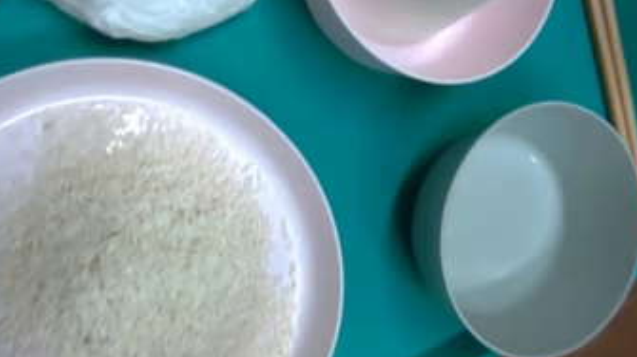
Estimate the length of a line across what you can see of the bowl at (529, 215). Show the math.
Actual size ~ 11.4 cm
Edges: (481, 136), (594, 336)
Apparent size = sqrt((594 - 481)**2 + (336 - 136)**2) = 230 px
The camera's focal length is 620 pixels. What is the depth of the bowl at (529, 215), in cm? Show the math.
Distance = focal length * actual size / apparent size = 620 * 11.4 / 230 = 30.7 cm
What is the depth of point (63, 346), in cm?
24.8
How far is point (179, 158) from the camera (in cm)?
25.7
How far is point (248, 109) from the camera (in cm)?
25.7
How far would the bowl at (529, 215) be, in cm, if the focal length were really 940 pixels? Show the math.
Distance = focal length * actual size / apparent size = 940 * 11.4 / 230 = 46.6 cm
